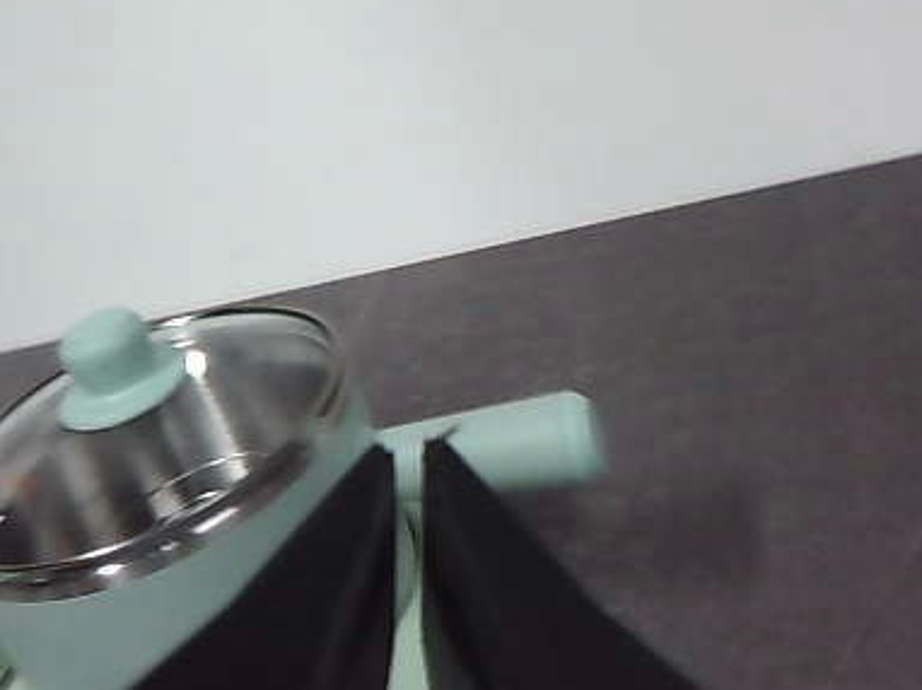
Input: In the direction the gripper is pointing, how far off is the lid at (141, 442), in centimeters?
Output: 22.8
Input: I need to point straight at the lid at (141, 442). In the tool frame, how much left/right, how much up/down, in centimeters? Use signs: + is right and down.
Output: [-9.3, 14.2]
